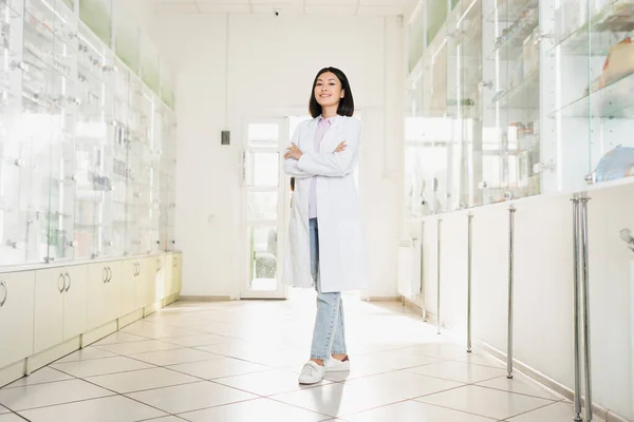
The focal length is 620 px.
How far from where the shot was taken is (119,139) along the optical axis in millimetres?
4844

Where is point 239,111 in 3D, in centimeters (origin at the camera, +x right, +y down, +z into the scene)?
(-91, -117, 720)

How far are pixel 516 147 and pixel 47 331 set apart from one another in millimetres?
2598

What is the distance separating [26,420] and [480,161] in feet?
8.93

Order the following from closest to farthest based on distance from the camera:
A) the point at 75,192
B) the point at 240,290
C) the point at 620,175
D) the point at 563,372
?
the point at 620,175 → the point at 563,372 → the point at 75,192 → the point at 240,290

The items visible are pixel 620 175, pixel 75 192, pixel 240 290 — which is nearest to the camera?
pixel 620 175

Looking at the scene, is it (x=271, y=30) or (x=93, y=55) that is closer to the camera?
(x=93, y=55)

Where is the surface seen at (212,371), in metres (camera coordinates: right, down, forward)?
(-0.52, 0.81, 3.09)

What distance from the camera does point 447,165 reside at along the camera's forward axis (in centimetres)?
450

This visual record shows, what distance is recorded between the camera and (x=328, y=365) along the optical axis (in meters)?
3.06

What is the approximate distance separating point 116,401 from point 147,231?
342 cm

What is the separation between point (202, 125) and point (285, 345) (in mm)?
3904

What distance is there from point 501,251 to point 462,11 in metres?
1.74

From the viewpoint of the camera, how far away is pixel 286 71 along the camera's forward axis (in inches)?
284

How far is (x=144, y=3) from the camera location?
677cm

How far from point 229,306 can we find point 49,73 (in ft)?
11.4

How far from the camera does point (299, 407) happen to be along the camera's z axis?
7.81 ft

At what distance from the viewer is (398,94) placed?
7191 mm

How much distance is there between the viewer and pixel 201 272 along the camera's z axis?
7.07m

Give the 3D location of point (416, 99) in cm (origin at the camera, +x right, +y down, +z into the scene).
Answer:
(95, -106, 587)

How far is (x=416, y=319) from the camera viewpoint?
539 cm

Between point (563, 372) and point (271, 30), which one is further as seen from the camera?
point (271, 30)

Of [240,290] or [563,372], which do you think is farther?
[240,290]
